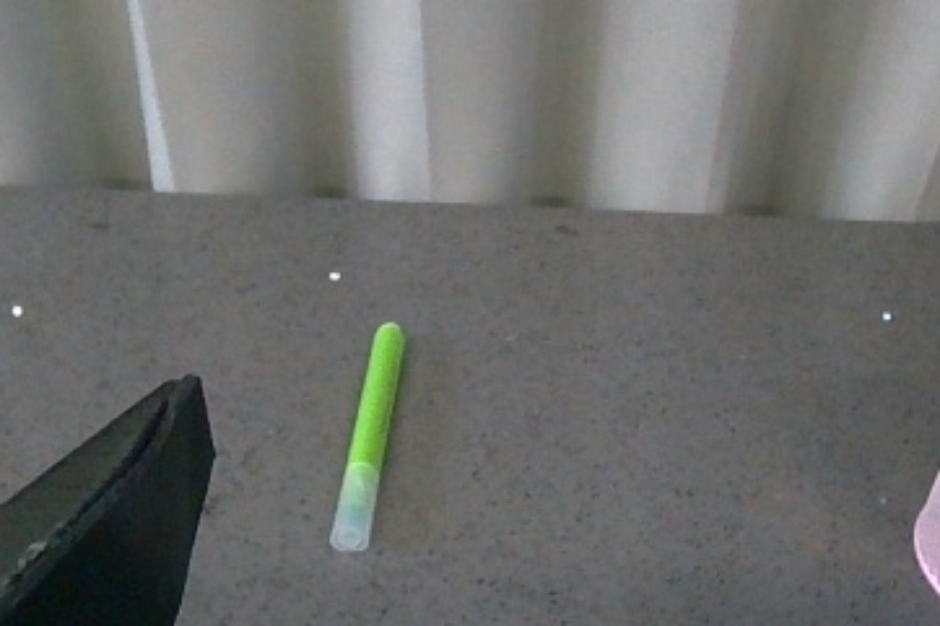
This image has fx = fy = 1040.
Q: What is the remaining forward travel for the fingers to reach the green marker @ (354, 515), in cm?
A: 23.0 centimetres forward.
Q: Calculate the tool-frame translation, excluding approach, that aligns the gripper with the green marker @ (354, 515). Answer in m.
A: It's 0.079 metres to the left and 0.257 metres down in the gripper's frame.
